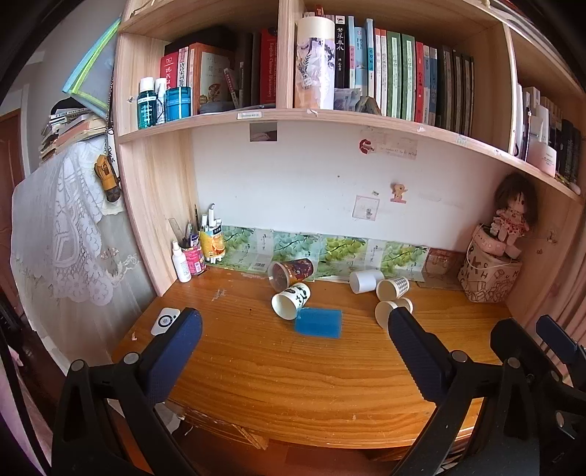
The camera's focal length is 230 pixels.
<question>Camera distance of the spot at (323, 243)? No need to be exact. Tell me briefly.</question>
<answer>Measured from the camera, the spot at (323, 243) is 72 centimetres away.</answer>
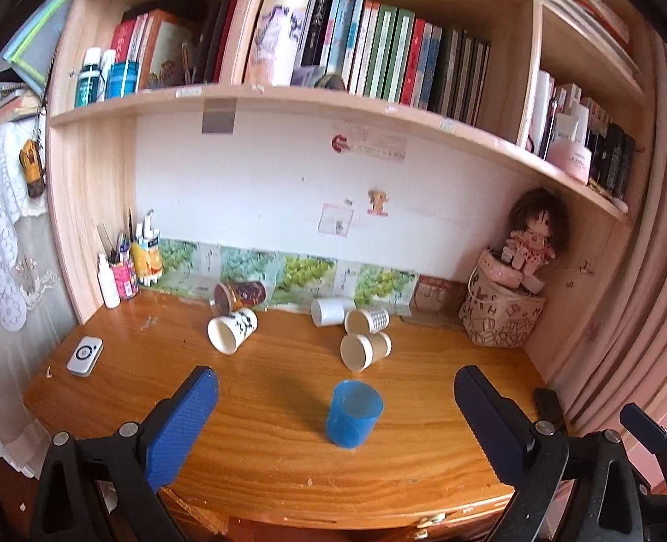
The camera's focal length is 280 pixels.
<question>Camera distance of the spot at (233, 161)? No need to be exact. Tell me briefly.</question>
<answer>Measured from the camera, the spot at (233, 161) is 60 centimetres away.</answer>
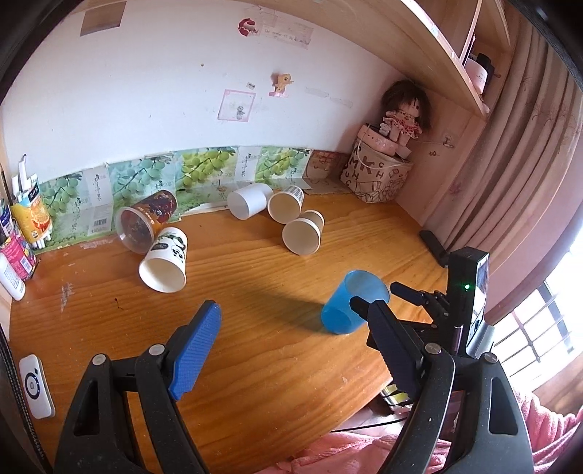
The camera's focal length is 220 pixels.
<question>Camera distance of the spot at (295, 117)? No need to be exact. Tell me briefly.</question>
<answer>Measured from the camera, the spot at (295, 117) is 50 centimetres away.</answer>
